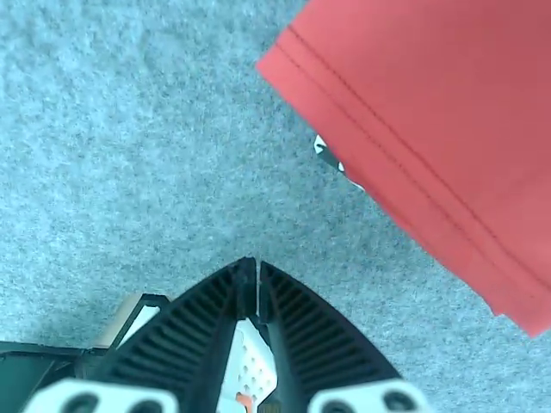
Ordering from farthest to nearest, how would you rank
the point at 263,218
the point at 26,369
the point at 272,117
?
the point at 26,369
the point at 263,218
the point at 272,117

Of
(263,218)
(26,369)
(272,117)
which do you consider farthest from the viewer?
(26,369)

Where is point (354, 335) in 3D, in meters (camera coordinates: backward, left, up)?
(-0.096, -0.017, -0.032)

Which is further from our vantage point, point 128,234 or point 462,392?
point 462,392

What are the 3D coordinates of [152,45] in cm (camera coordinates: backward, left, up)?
(-18.1, 6.1, 7.5)

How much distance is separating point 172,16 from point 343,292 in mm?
176

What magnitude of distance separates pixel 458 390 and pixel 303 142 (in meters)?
0.21

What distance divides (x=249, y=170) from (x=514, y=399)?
251 mm

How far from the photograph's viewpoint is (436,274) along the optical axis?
0.762ft

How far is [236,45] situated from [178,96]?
0.124ft

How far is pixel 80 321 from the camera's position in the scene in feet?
0.84

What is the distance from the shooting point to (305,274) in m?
0.23

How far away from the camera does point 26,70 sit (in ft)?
0.61

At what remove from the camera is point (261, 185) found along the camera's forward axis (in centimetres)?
21.0

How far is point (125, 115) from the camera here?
19.6cm

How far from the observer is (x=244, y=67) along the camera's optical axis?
0.18 metres

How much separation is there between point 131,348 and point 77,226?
16.2 cm

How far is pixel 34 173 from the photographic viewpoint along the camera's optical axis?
21.0cm

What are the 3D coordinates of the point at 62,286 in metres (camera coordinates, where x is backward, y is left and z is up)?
(-0.244, 0.139, -0.050)

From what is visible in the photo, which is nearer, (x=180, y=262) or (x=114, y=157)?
(x=114, y=157)

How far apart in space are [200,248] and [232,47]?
0.11 meters

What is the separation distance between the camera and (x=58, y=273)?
23.9cm

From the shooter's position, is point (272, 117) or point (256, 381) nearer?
point (272, 117)
